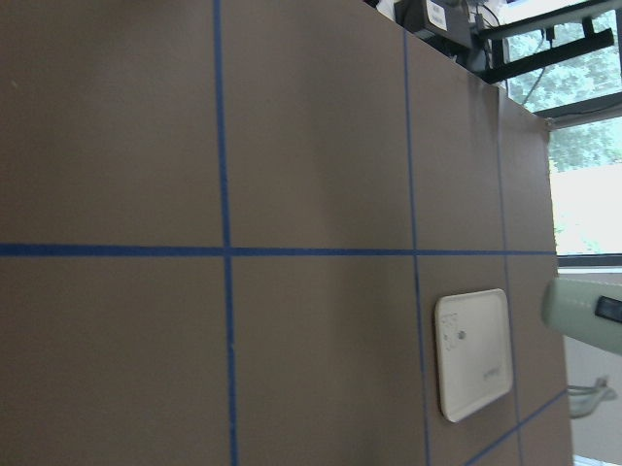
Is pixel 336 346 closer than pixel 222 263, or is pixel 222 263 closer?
pixel 222 263

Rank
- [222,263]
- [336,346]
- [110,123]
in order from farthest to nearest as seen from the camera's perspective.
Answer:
[336,346], [222,263], [110,123]

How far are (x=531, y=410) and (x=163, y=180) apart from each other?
107.1cm

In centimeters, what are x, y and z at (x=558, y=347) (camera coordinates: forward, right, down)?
(128.7, 70.7, 32.1)

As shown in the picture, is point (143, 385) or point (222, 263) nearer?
point (143, 385)

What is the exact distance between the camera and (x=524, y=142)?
3.941 feet

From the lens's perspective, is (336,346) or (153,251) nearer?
(153,251)

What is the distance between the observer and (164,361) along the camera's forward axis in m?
0.445

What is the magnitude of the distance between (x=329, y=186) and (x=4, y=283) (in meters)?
0.404

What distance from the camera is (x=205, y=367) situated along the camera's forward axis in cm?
47.8

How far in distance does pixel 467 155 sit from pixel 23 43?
32.16 inches

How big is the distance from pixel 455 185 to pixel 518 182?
1.138ft

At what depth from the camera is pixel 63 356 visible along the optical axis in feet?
1.252

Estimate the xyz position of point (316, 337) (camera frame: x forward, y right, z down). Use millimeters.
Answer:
(599, 7, 136)

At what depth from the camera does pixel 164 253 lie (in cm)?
45.2

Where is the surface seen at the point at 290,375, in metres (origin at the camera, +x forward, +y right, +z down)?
(0.563, -0.026, 0.175)

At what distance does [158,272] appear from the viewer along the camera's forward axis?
1.467ft

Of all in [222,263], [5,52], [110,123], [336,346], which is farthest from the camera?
[336,346]

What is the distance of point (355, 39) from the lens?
2.292ft

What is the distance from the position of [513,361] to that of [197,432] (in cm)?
84.1

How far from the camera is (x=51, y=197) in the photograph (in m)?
0.383

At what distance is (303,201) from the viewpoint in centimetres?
59.8

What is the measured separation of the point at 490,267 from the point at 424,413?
0.384m
